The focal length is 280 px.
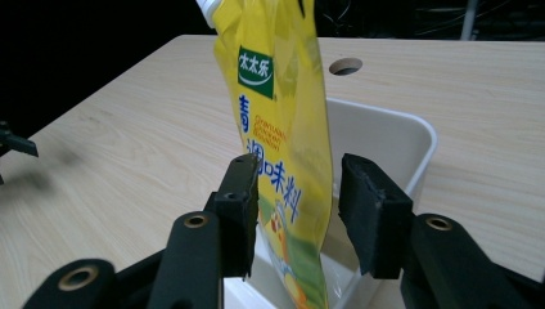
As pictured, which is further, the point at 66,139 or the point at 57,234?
the point at 66,139

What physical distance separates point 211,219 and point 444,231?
0.180ft

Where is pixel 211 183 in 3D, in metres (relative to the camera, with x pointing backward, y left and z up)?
(-0.332, 0.072, -0.035)

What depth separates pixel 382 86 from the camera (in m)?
0.362

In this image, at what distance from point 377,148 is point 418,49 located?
0.263 metres

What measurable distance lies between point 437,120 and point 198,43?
22.48 inches

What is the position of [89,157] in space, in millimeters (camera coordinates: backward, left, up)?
(-461, 304, -6)

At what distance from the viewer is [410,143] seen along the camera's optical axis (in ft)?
0.636

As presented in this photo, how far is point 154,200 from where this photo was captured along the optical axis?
34.1 cm

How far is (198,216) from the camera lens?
0.069 metres

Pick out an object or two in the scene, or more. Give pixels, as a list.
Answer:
- pouch (276, 84)

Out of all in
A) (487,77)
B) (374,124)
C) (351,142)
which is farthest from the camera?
(487,77)

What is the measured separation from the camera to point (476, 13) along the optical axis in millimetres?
1454

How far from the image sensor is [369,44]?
1.464 ft

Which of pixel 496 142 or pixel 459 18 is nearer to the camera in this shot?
pixel 496 142

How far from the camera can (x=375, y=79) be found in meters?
0.378

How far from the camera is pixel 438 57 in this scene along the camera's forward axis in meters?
0.372

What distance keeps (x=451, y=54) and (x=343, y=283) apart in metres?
0.331
